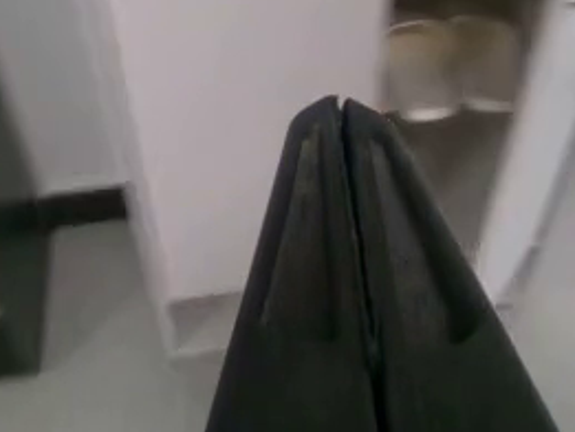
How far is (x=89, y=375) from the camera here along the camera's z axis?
114.4 centimetres

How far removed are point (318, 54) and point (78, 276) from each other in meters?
0.687

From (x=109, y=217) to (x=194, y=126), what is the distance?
59.7 cm

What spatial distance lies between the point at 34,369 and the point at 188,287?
0.998ft

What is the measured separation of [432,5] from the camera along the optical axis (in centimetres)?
104.4

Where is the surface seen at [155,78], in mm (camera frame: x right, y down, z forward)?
(-133, -138, 720)

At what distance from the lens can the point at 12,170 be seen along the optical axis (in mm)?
1086

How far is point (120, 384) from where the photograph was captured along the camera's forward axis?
1.134 metres

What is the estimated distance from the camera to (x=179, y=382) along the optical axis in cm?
113.6

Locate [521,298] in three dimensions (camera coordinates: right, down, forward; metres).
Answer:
(0.385, 0.135, 1.224)

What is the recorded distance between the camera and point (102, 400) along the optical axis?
44.06 inches

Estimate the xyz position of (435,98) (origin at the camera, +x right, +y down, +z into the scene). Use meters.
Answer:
(0.187, -0.151, 0.925)

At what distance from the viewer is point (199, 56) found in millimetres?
711

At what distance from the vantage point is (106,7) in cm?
64.3

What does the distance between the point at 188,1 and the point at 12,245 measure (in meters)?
0.552

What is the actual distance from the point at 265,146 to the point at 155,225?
0.572ft

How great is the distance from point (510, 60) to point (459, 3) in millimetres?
131

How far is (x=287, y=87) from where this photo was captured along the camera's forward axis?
76.8cm
